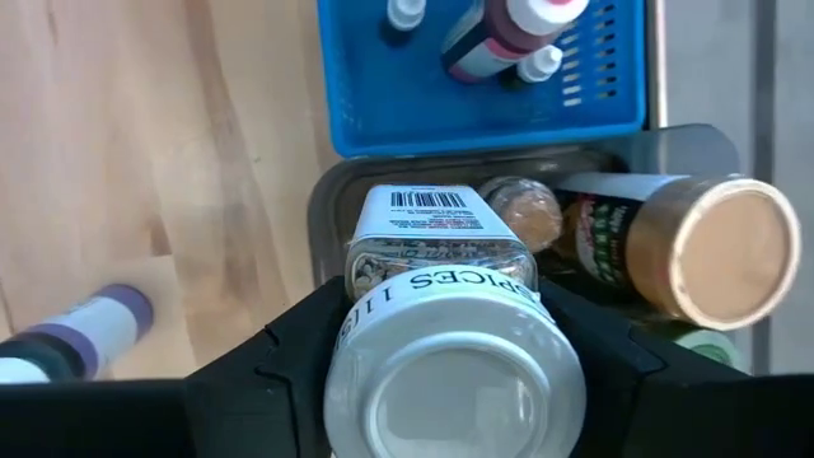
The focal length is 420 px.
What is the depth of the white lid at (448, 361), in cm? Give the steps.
Real size ~ 4.0 cm
Endpoints: (333, 361), (578, 361)
Apparent size = 578 - 333 = 245 px
Depth = focal length * real size / apparent size = 420 * 4.0 / 245 = 6.9 cm
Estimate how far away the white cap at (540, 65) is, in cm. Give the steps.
Real size ~ 2.3 cm
Endpoints: (521, 77), (563, 53)
Apparent size = sqrt((563 - 521)**2 + (77 - 53)**2) = 48 px
Depth = focal length * real size / apparent size = 420 * 2.3 / 48 = 20.1 cm
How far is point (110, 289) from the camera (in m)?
0.218
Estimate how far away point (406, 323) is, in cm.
6.4
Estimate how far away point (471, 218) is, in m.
0.106
